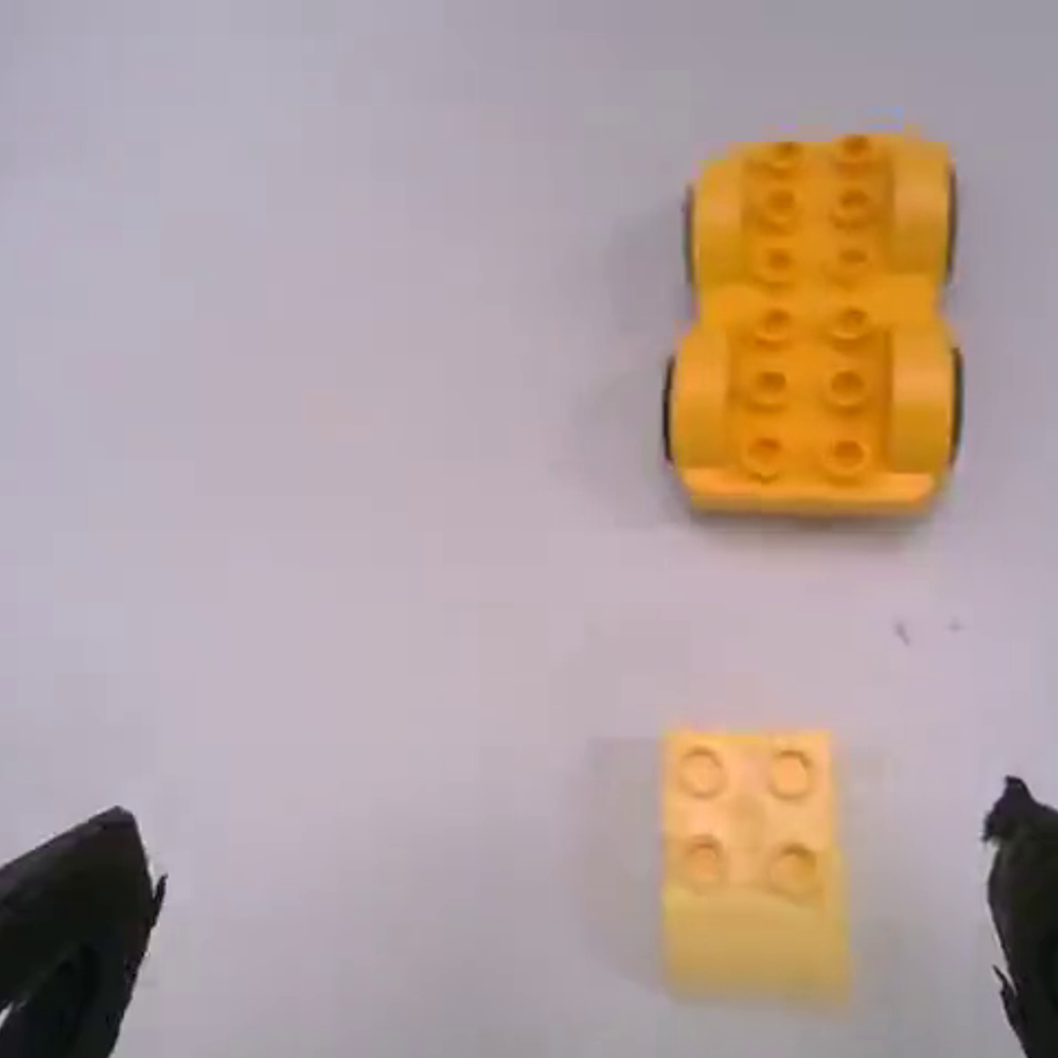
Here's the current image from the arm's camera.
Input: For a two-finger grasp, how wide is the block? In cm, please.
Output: About 3.2 centimetres
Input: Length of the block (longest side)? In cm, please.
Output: About 4.8 centimetres
